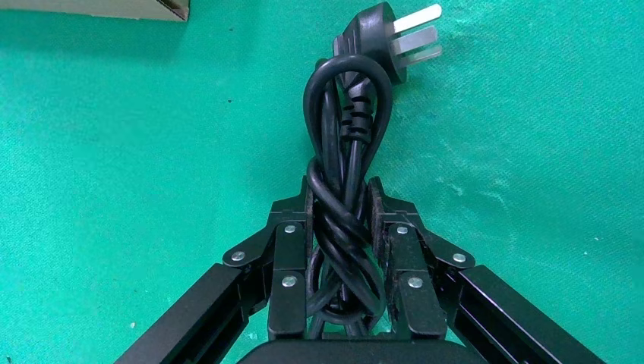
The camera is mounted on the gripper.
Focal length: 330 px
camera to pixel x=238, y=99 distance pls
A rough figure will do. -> Around 0.18 m.
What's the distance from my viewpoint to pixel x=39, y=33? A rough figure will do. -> Around 0.19 m.
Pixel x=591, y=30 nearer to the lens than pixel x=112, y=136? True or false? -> True.
